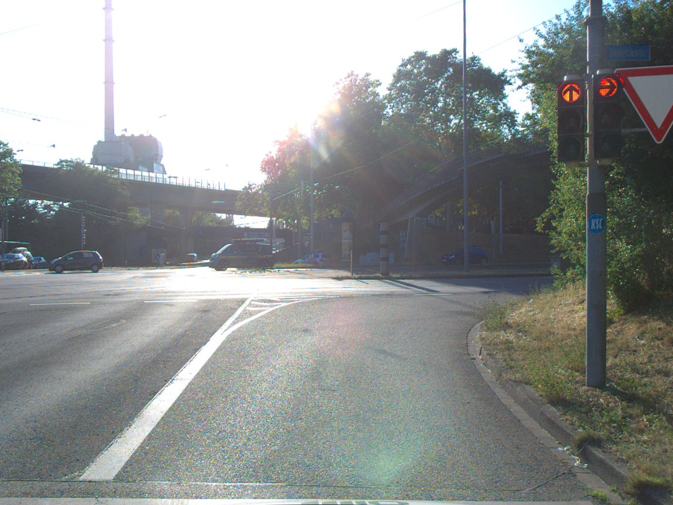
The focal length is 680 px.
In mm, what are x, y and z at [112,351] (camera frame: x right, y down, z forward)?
(-3357, 1408, 10101)

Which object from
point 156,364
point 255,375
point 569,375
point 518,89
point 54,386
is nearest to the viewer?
point 569,375

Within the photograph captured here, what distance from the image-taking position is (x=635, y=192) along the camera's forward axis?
990 centimetres

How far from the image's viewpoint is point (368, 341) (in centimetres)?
1121

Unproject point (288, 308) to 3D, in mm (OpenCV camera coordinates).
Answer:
(-1209, 1336, 17117)

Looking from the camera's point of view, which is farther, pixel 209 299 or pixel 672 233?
pixel 209 299

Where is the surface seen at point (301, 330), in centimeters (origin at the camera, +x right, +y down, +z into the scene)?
(-65, 138, 1255)

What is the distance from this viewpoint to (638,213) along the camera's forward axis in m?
10.1

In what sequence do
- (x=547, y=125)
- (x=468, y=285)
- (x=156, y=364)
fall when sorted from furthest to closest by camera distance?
(x=468, y=285), (x=547, y=125), (x=156, y=364)

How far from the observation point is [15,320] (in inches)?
553

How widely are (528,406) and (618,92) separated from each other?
3106 mm

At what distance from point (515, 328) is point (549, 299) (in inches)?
219

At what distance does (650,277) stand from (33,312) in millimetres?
13158

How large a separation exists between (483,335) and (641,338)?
2766 millimetres

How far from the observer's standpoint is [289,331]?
40.6 ft

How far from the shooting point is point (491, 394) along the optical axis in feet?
24.3

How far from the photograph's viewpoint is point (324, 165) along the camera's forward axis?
79325 mm

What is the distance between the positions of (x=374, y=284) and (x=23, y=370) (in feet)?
65.0

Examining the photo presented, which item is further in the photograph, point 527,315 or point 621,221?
point 527,315

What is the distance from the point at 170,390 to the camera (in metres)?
7.13

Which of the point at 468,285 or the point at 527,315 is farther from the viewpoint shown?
the point at 468,285

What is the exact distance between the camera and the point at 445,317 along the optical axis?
608 inches

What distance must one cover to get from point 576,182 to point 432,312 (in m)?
5.40
